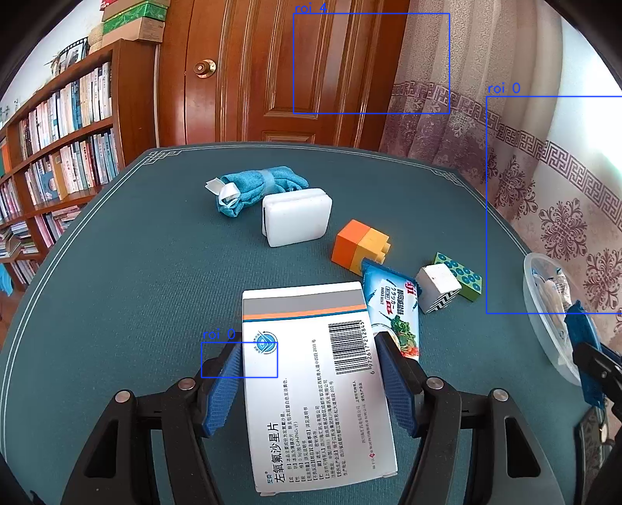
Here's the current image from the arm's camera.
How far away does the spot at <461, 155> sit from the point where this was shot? around 48.0 centimetres
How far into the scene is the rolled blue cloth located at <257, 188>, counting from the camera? around 23.8 centimetres
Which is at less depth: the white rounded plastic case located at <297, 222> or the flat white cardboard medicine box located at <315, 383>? the flat white cardboard medicine box
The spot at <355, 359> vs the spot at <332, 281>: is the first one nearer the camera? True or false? true
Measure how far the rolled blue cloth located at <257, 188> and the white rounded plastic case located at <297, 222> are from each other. around 6.9 centimetres
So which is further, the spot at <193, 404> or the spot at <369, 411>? the spot at <369, 411>
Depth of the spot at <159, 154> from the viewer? around 37.9 centimetres
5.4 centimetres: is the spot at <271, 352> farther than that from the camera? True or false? true
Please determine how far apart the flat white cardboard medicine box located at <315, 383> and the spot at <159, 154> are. around 52.0 centimetres
